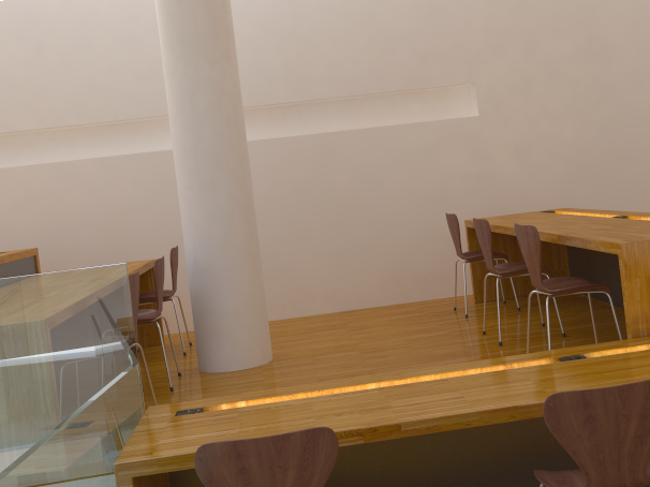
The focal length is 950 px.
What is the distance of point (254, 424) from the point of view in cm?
314

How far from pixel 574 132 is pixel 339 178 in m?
1.90

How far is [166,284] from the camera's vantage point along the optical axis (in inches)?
287

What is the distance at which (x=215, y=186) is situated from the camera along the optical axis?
537 cm

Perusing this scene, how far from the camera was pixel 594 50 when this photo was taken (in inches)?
290

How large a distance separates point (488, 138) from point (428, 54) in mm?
810

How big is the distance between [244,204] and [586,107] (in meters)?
3.28

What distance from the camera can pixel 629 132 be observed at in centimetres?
741

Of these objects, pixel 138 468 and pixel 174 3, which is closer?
pixel 138 468

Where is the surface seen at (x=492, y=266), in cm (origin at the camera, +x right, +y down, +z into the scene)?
(93, 13, 526)

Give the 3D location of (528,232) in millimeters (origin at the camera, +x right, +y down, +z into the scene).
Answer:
(919, -51, 4257)

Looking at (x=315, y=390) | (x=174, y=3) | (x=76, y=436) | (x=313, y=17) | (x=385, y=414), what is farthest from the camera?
(x=313, y=17)

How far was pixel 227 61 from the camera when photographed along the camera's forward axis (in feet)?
17.8

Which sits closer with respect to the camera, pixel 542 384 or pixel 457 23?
pixel 542 384

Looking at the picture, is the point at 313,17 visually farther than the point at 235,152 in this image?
Yes

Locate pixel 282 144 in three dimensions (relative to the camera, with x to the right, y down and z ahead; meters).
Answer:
(-0.32, -0.76, 7.27)

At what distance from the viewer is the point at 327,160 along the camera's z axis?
7296 mm

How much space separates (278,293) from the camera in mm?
7334

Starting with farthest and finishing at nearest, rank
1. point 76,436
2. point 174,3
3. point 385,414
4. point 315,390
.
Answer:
point 174,3 → point 315,390 → point 385,414 → point 76,436

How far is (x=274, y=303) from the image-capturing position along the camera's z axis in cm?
734

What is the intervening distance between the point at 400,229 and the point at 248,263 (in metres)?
2.16

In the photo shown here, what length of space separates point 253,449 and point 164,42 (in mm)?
3351

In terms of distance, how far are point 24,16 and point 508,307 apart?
413 centimetres
